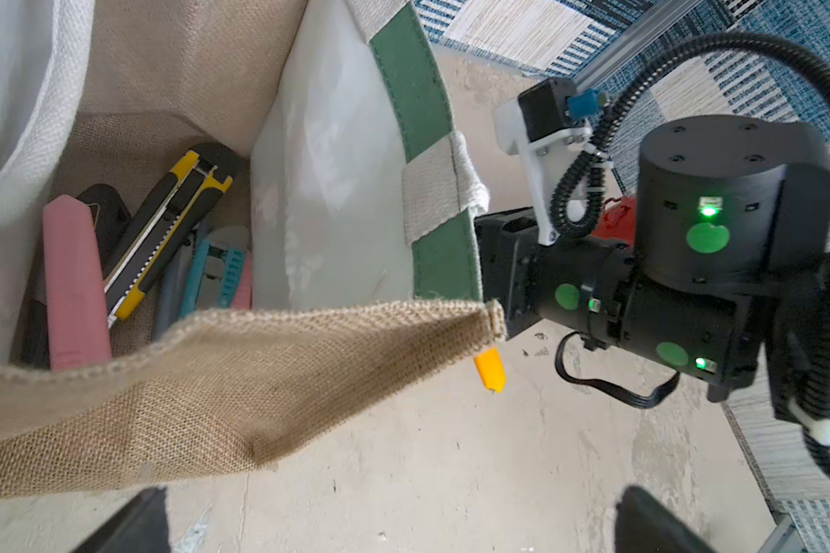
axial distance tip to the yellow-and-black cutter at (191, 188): 26 centimeters.
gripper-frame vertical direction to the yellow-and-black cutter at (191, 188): Down.
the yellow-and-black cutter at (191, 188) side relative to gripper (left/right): Left.
